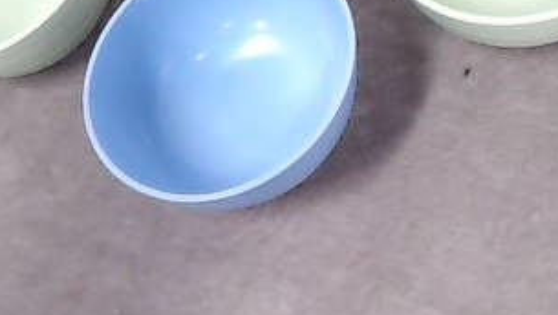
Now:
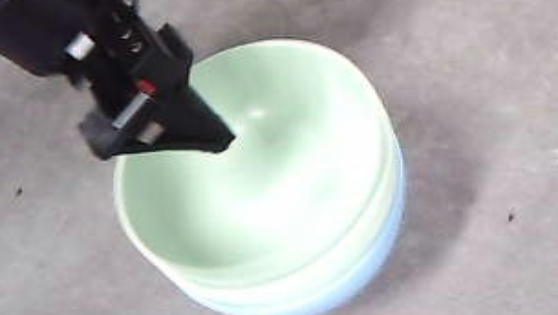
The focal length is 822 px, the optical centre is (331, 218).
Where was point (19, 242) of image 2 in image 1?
out of view
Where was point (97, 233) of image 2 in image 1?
[36, 143]
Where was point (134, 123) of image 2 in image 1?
moved
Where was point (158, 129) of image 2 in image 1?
moved
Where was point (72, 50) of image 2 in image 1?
moved
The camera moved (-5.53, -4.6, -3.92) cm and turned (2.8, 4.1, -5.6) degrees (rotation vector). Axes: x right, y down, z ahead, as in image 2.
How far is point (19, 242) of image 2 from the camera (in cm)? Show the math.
Match in image 1: out of view, so can't triangulate
Depth by eye ≈ 49.8 cm
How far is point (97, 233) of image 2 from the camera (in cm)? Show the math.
Match in image 1: (36, 143)
Lens distortion: small
Without the rotation = (36, 143) rotated by (-2.8, -4.1, 5.6) degrees = (-24, 150)
Parallax in x = -24 − 97 = -121 px
Pixels from centre = -24 − 331 = -355 px
Depth = (focal length × move right − pixels from centre × move ahead) ÷ parallax = (822 × (-5.53) − (-355) × (-3.92)) ÷ (-121) = (-4545.66 − 1391.6) ÷ (-121) = -5937.26 ÷ (-121) = 49.1 cm
